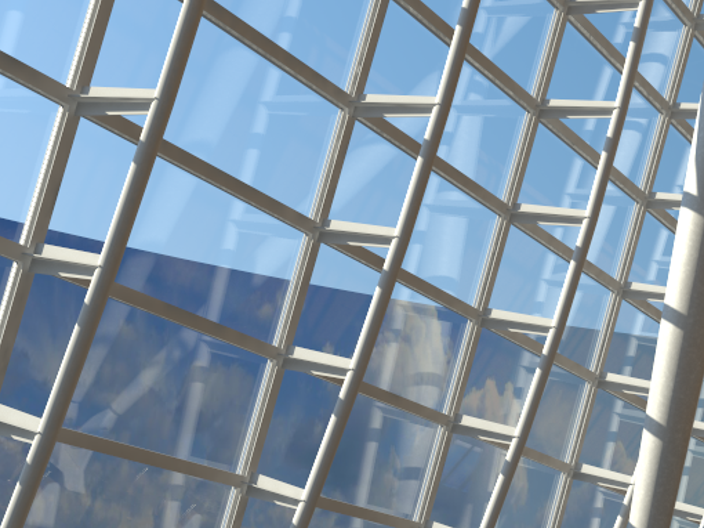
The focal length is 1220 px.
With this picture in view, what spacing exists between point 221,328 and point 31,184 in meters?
2.07

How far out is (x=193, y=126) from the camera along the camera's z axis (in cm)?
938

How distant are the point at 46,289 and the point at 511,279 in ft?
19.4

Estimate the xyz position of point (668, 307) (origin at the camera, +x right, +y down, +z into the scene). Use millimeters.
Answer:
(3207, 454, 12518)

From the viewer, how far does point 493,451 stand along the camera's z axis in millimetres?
13069

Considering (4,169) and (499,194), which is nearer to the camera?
(4,169)

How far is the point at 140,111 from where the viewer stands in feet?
26.3

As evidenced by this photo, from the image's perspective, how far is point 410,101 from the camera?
10.3 meters

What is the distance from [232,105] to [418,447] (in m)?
4.15

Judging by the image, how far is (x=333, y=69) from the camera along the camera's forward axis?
10.5 m

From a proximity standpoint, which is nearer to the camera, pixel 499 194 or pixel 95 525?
pixel 95 525

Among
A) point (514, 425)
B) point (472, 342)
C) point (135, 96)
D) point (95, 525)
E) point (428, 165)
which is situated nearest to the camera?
point (135, 96)

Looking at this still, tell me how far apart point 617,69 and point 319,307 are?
17.7 ft

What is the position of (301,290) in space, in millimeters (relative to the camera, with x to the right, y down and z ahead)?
(-427, 232, 10364)

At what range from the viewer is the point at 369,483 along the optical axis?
37.6 ft

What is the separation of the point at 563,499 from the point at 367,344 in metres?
5.49

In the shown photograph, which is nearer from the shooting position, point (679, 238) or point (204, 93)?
point (204, 93)

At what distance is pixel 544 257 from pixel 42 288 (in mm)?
6554

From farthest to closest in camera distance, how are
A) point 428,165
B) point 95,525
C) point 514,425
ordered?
point 514,425
point 428,165
point 95,525

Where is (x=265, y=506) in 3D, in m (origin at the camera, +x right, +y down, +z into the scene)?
(-0.75, 2.09, 10.38)

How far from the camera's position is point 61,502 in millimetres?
8695

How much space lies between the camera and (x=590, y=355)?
569 inches

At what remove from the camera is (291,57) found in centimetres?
1002
